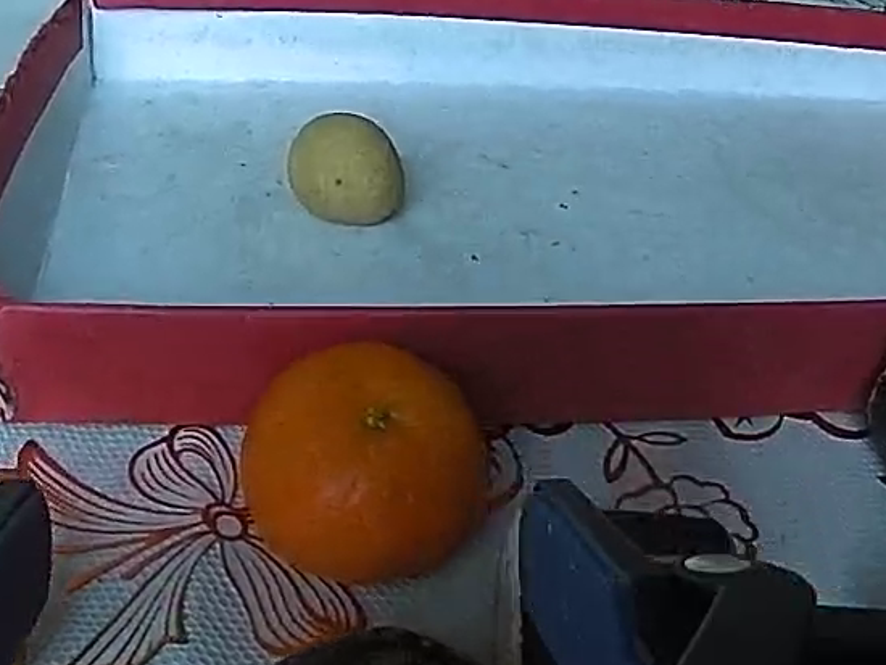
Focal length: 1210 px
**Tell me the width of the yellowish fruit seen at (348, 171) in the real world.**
about 3.0 cm

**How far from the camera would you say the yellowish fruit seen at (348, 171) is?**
about 31.0 cm

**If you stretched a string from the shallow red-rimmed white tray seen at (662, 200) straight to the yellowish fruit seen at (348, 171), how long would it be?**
about 9.8 cm

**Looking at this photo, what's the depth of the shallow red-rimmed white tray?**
about 33.9 cm

